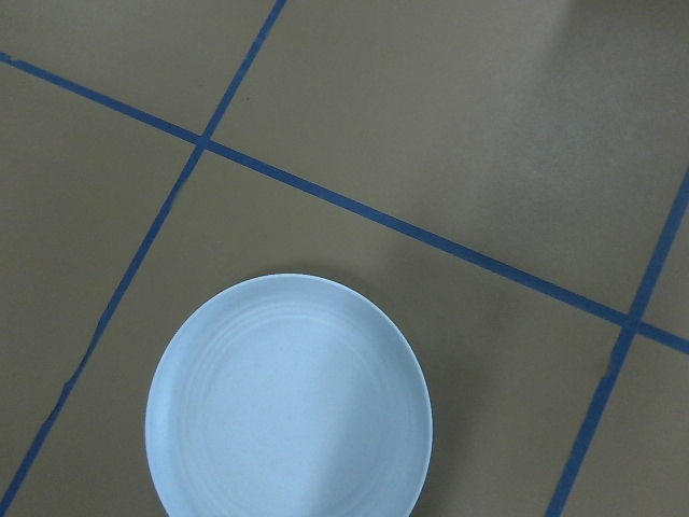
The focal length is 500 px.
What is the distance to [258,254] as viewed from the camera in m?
0.449

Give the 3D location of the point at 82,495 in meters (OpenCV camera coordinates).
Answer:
(-0.228, 0.207, 0.429)

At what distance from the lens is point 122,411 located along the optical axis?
439 millimetres

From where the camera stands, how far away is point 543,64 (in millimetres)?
439

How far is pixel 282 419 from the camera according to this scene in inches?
16.13

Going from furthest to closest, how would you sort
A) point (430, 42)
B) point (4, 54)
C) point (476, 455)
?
point (4, 54) → point (430, 42) → point (476, 455)

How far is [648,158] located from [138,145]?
464 mm

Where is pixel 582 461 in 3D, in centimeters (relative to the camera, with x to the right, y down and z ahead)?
(17.6, 15.2, 36.9)

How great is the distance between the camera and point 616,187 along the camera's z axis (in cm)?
40.6

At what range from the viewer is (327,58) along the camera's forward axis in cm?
47.9

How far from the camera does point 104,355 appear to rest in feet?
1.489

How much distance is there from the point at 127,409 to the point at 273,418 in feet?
0.447

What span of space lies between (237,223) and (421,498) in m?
0.279

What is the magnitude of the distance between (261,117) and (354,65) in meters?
0.102

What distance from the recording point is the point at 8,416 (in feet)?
1.504

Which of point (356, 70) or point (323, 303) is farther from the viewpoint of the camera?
point (356, 70)

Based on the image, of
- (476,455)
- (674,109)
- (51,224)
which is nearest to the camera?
(476,455)

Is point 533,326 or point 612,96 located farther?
point 612,96

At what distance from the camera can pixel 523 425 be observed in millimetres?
381

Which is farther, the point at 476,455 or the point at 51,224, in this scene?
the point at 51,224

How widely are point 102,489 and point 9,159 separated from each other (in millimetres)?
348

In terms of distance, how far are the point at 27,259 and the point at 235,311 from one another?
0.772ft

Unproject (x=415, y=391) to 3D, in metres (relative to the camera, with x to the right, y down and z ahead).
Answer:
(0.053, 0.103, 0.382)
